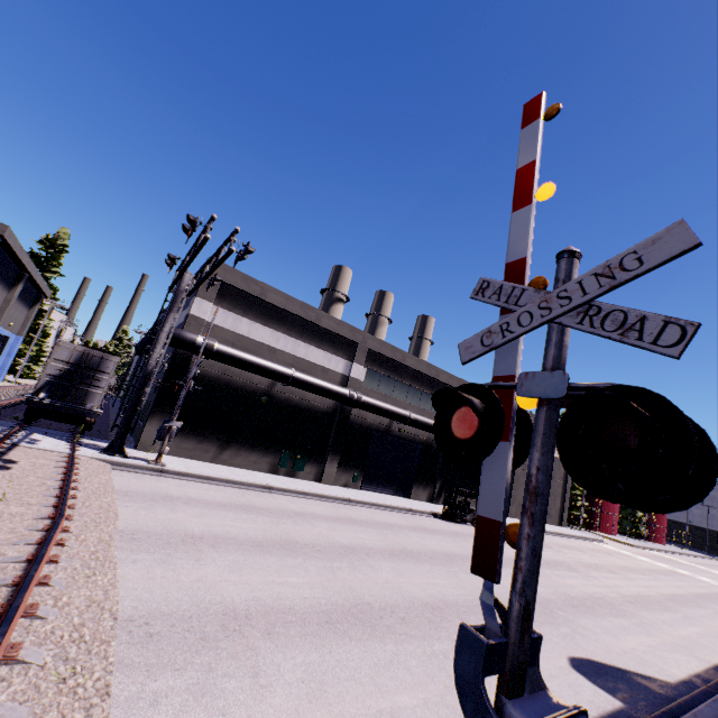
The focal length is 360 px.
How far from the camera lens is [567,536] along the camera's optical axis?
3388 cm

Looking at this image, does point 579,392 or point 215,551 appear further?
point 215,551

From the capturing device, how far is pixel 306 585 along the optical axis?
814 cm

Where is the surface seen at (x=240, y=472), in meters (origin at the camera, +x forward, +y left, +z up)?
(19.47, 6.42, -6.18)

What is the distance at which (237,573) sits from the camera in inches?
306

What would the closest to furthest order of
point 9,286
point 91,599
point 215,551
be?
point 91,599 → point 215,551 → point 9,286

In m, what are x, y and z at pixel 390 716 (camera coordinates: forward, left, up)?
(4.76, -0.42, -4.74)

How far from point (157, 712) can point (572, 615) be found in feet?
39.4

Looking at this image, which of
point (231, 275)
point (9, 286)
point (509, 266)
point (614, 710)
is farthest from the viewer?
point (9, 286)

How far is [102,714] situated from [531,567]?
4.49 meters

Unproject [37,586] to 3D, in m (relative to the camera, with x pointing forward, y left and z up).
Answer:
(5.25, 4.70, -3.32)

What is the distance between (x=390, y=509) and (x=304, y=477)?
586cm

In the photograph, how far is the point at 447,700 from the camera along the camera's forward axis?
5.39 metres

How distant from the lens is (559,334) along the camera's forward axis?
10.0 feet

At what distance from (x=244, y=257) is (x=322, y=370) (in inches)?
535

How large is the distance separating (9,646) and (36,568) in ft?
5.47

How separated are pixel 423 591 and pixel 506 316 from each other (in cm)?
914

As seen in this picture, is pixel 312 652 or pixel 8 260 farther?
pixel 8 260

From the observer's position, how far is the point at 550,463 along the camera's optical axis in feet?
9.23

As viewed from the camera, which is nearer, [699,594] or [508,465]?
[508,465]

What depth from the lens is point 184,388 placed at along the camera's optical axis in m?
16.5

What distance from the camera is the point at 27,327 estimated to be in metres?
38.6

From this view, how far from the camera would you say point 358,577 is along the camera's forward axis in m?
9.47
